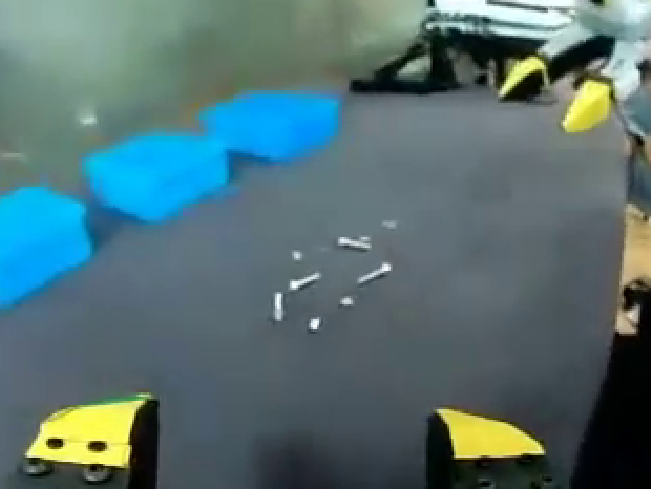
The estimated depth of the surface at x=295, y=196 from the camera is 45.5 centimeters.
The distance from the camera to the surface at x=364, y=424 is 21.0 centimeters.
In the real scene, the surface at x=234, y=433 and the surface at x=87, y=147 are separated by 58.9 centimeters, point to point.
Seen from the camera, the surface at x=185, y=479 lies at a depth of 18.6 centimeters.
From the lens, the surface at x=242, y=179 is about 51.3 centimeters away.
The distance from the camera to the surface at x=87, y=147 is 62.8 centimeters.
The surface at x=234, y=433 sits 21.1 centimeters from the camera.
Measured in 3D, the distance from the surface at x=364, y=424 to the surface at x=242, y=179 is 36.5 centimeters.
